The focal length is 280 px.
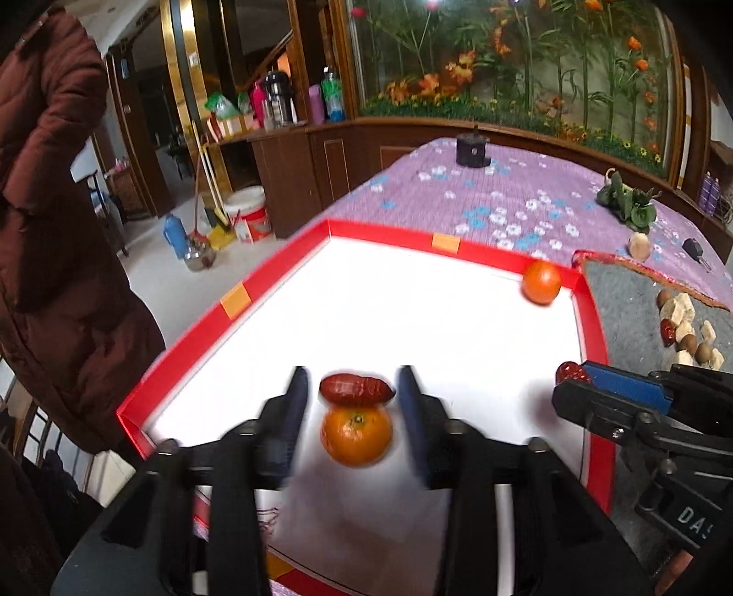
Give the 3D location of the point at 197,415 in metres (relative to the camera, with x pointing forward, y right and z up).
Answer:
(0.149, -0.098, -0.072)

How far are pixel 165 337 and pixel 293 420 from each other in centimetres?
159.7

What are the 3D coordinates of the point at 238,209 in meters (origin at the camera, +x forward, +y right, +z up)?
(1.678, -0.742, 0.593)

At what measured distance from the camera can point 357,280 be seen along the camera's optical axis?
0.784 ft

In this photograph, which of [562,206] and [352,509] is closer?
[352,509]

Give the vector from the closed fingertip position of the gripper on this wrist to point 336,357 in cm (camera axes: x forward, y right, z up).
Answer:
(4.9, -1.0, -0.2)

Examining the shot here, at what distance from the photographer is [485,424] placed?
0.131 metres

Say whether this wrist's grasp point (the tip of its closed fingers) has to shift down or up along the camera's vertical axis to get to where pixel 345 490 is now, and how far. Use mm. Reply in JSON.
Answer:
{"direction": "down", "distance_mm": 56}

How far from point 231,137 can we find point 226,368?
186.0 centimetres

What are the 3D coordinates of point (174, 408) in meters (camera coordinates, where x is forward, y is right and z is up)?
(0.151, -0.119, -0.072)

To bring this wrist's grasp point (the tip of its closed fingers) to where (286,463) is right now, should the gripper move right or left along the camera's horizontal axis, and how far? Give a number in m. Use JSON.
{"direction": "left", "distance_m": 0.019}

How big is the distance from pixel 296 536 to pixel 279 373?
0.332ft

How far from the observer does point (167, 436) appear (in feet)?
0.443

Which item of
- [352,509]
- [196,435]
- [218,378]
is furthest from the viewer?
[218,378]

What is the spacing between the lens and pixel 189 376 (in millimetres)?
169

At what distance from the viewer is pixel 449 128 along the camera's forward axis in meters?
1.078

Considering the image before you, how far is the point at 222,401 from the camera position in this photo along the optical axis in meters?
0.156

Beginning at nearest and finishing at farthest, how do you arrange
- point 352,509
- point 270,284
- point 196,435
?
point 352,509
point 196,435
point 270,284

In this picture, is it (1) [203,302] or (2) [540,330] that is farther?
(1) [203,302]

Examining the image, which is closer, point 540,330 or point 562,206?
point 540,330

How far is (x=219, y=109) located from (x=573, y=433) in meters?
2.063

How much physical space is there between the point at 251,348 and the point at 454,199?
0.326 m

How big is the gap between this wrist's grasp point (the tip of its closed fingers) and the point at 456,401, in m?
0.065

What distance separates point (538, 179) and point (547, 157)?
0.677 feet

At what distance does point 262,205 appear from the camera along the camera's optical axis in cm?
171.1

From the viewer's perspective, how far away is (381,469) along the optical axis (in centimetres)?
12.1

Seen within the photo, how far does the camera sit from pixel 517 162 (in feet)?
1.638
